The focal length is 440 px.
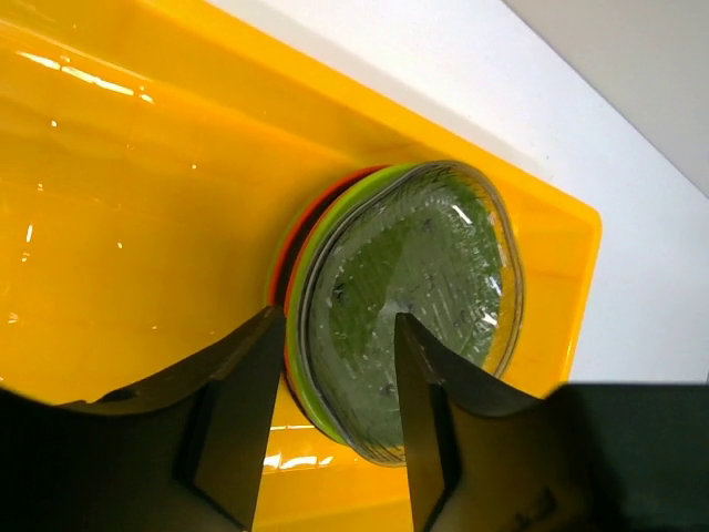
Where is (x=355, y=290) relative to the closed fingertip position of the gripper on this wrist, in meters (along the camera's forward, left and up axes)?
(0.052, -0.006, 0.007)

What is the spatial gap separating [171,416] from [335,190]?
0.519ft

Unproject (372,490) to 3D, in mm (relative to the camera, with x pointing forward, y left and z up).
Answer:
(292, -12, -149)

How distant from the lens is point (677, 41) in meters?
0.300

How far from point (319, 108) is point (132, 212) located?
92mm

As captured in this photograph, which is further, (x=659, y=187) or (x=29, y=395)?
(x=659, y=187)

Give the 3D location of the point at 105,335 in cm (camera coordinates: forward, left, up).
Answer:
(18.7, 10.7, -2.8)

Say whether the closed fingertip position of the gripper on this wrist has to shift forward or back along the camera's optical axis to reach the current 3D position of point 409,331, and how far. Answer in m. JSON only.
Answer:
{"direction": "back", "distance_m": 0.030}

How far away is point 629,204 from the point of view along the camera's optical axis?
0.454 meters

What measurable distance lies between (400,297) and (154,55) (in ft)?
0.489

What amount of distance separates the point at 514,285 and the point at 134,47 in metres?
0.221

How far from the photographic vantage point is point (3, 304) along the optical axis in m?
0.165

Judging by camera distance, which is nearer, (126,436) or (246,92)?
(126,436)

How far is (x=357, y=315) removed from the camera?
0.204 meters

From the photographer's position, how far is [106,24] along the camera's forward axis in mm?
148

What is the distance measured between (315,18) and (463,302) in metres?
0.171

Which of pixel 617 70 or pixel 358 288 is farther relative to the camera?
pixel 617 70

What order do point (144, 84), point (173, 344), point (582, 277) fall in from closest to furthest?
point (144, 84)
point (173, 344)
point (582, 277)

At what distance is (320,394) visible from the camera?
0.624 feet

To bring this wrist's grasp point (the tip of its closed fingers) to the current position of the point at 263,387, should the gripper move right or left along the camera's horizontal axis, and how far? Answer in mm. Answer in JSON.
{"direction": "left", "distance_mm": 20}

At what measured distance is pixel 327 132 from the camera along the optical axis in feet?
0.693

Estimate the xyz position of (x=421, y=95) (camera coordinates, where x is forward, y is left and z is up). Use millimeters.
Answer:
(272, -42, 109)

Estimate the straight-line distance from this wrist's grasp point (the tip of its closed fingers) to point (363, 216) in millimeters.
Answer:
61

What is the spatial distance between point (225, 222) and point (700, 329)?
0.731m

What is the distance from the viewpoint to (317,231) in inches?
7.29

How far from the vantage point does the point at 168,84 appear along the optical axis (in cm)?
18.4

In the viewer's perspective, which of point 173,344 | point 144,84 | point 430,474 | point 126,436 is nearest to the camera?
point 126,436
